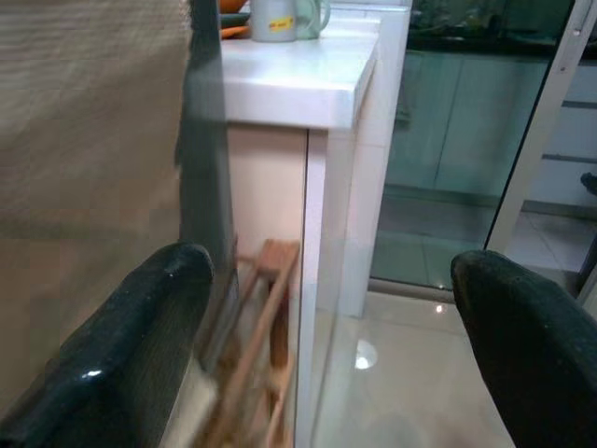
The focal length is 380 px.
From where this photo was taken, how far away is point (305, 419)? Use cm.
65.0
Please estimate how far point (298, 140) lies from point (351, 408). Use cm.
74.5
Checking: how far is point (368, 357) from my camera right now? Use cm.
99.2
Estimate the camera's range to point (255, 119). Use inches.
13.7
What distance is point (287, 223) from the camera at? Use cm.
42.6
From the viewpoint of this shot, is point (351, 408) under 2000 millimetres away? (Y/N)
Y
